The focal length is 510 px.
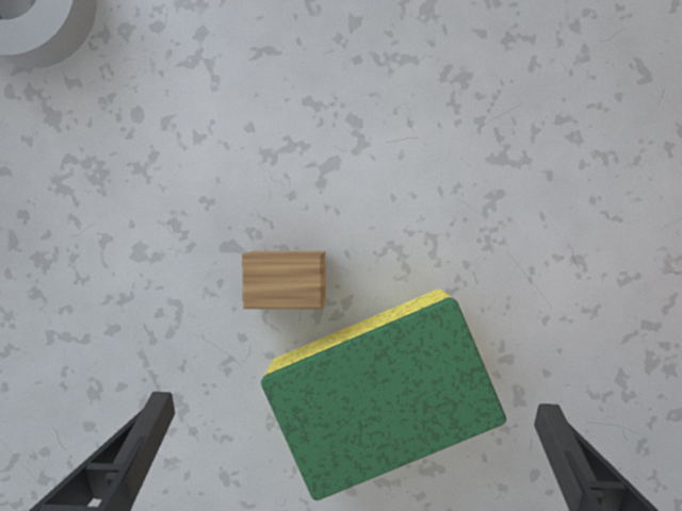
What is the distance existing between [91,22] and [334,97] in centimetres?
11.8

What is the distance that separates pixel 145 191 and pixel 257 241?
0.058 m

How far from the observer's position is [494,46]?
0.774 ft

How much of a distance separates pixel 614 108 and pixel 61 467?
317 mm

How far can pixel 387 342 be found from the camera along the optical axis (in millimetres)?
211

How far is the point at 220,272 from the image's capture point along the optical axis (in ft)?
0.802

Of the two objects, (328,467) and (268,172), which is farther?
(268,172)

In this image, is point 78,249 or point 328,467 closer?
point 328,467

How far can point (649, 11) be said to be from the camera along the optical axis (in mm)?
234

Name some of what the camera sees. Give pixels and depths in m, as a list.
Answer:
- sponge (382, 394): 0.213 m
- block (283, 279): 0.216 m

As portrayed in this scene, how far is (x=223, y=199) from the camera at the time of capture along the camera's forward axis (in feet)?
0.795

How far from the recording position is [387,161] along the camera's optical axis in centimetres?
24.0

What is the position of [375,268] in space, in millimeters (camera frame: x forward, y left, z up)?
(243, -17, -6)

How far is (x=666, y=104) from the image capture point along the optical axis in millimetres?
236

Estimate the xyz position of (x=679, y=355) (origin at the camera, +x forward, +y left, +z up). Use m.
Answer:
(0.243, -0.162, -0.048)

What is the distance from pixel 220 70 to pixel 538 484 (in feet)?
0.822

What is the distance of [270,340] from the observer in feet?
0.807
